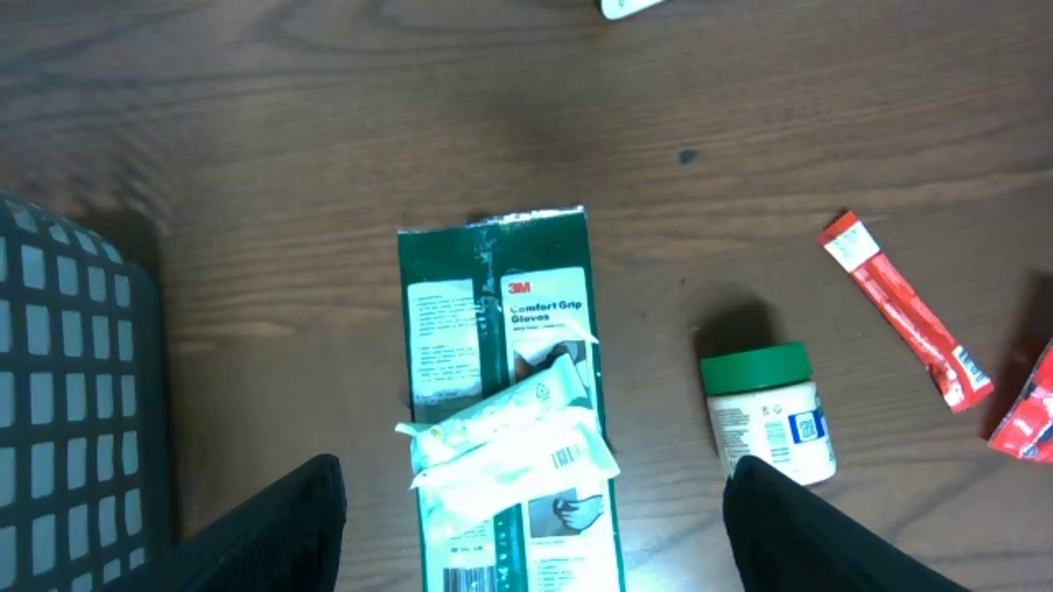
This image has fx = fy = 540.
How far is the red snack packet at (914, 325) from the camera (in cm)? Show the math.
Actual size ~ 15.7 cm
Opposite edges: (831, 223), (977, 402)
Apparent size = sqrt((977 - 831)**2 + (402 - 223)**2) = 231 px
Distance = focal length * actual size / apparent size = 540 * 15.7 / 231 = 36.7 cm
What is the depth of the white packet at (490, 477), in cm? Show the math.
Actual size ~ 12.5 cm
Opposite edges: (422, 503), (601, 437)
Apparent size = sqrt((601 - 422)**2 + (503 - 437)**2) = 191 px
Distance = focal length * actual size / apparent size = 540 * 12.5 / 191 = 35.3 cm
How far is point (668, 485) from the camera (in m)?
0.37
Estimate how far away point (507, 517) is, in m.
0.36
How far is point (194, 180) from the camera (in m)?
0.41
